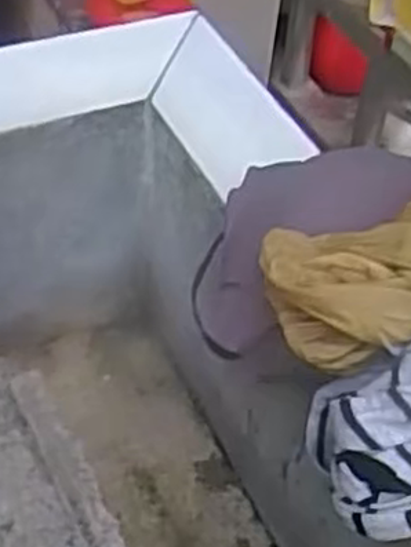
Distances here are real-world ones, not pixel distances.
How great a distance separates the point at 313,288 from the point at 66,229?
1.053 ft

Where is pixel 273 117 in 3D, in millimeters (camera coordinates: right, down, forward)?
(45, -102, 652)

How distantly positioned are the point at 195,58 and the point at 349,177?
0.659ft

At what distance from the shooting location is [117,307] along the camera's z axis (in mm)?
842

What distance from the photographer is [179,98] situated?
0.72 meters

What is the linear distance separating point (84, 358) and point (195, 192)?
8.14 inches

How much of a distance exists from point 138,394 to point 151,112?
24.3 cm

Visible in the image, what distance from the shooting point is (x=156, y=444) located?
77.3 cm

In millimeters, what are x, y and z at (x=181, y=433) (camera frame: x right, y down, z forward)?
(-20, 134, 785)

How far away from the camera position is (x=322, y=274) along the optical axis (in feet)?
1.65

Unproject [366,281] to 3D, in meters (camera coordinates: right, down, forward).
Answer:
(0.083, 0.005, 0.495)

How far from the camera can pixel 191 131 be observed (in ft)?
2.27

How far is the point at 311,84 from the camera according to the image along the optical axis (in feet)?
3.09

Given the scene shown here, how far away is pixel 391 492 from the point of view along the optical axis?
0.45 m

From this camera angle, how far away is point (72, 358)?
32.39 inches

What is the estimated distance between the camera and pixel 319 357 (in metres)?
0.50
